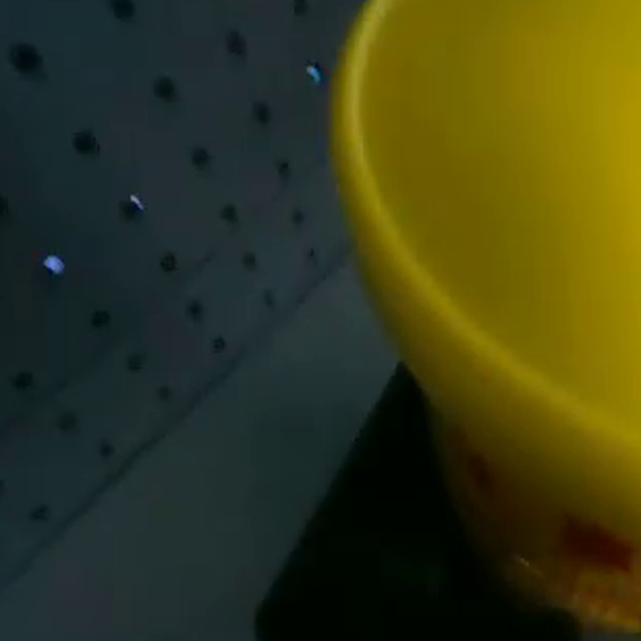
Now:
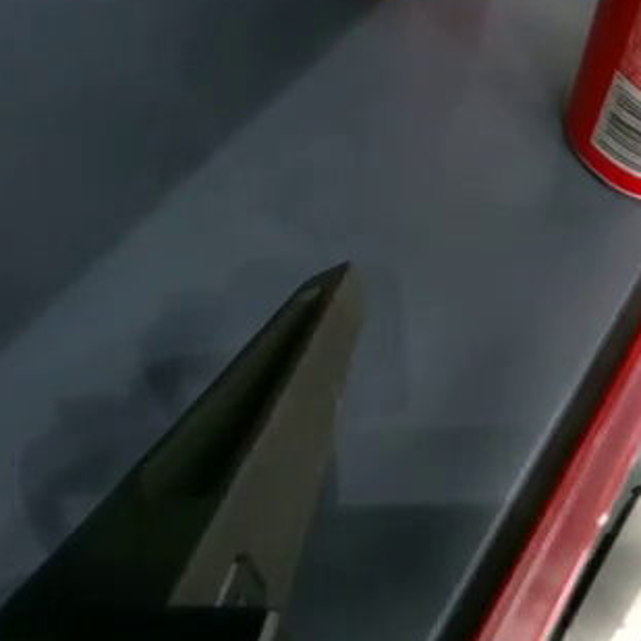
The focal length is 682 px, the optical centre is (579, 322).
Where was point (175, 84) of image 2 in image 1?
out of view
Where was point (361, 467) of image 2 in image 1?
out of view
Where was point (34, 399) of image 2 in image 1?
out of view
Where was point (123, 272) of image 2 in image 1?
out of view
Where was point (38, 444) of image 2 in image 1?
out of view
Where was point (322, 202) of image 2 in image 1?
out of view
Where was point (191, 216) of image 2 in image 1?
out of view
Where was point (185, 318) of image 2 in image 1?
out of view
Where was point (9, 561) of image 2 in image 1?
out of view
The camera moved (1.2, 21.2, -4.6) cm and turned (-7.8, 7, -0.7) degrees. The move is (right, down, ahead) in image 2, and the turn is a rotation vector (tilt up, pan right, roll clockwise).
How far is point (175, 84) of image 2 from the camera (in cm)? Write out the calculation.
In image 1: out of view, so can't triangulate
Estimated depth ≈ 22.3 cm
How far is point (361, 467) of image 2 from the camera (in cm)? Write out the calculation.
In image 1: out of view, so can't triangulate
Estimated depth ≈ 18.4 cm
